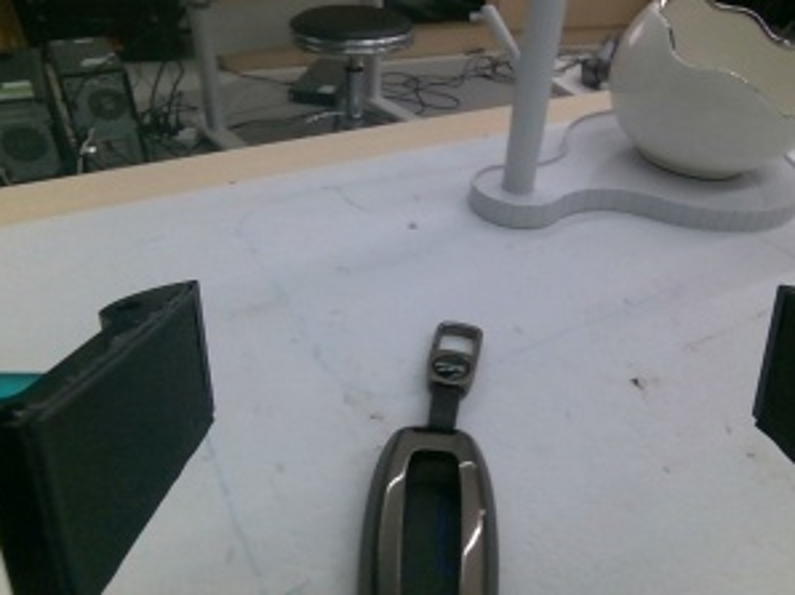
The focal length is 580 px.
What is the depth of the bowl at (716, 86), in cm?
35.7
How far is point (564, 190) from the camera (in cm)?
36.5
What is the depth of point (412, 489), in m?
0.189
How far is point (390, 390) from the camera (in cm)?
24.2
